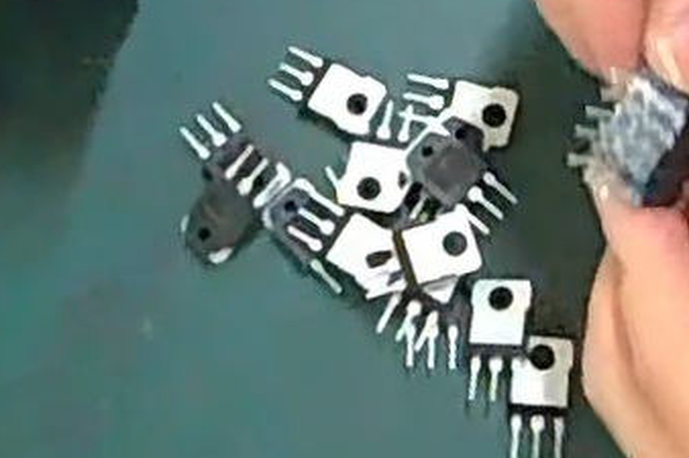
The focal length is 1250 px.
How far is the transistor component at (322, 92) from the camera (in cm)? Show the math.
Edges: (278, 66), (381, 117)
True size ≈ 3.1 cm
Size in the image = √((381 − 278)² + (117 − 66)²) = 115 px
Depth = focal length × true size ÷ size in the image = 1250 × 3.1 ÷ 115 = 33.7 cm
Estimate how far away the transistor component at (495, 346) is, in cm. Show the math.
Edges: (503, 278), (492, 401)
True size ≈ 3.1 cm
Size in the image = √((503 − 492)² + (401 − 278)²) = 123 px
Depth = focal length × true size ÷ size in the image = 1250 × 3.1 ÷ 123 = 31.5 cm
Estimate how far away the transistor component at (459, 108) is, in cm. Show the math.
Edges: (407, 101), (516, 119)
True size ≈ 3.0 cm
Size in the image = √((516 − 407)² + (119 − 101)²) = 110 px
Depth = focal length × true size ÷ size in the image = 1250 × 3.0 ÷ 110 = 34.1 cm
